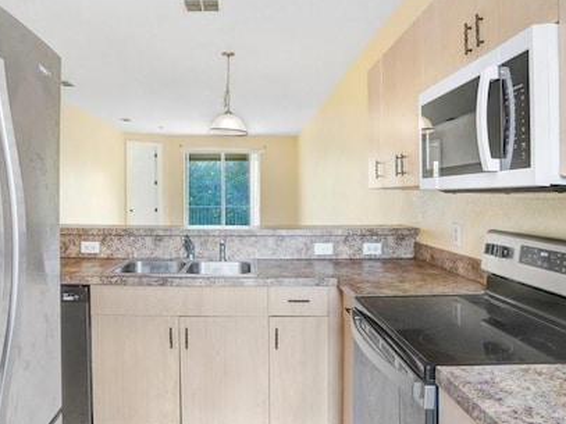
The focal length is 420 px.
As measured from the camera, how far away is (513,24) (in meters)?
1.11

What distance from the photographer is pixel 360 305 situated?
65.5 inches

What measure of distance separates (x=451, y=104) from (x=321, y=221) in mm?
4348

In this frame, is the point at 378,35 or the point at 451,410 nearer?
the point at 451,410

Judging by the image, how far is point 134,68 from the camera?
152 inches

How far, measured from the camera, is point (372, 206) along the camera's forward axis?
3466mm

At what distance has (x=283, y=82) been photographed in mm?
4454

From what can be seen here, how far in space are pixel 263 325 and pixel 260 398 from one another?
38cm

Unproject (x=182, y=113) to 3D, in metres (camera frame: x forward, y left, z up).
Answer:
(6.00, 1.48, 1.46)

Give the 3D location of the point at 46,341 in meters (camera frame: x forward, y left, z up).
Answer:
(1.18, 0.68, -0.37)

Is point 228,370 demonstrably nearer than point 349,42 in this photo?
Yes

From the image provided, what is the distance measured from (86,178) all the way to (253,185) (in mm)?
3463

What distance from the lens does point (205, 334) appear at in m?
2.17

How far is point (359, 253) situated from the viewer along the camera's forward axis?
2673 millimetres

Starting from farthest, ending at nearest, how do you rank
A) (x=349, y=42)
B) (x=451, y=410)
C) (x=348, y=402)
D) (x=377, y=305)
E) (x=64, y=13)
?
(x=349, y=42)
(x=64, y=13)
(x=348, y=402)
(x=377, y=305)
(x=451, y=410)

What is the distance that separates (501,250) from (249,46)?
2489 mm

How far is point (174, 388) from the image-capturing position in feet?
7.18

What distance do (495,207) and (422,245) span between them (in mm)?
804

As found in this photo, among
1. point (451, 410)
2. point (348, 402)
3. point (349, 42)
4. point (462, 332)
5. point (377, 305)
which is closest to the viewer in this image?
point (451, 410)

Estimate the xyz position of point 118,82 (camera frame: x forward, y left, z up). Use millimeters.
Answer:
(4334, 1770, 1394)

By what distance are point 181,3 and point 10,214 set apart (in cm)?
210

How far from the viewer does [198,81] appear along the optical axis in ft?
14.1

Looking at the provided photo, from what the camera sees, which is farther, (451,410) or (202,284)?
(202,284)
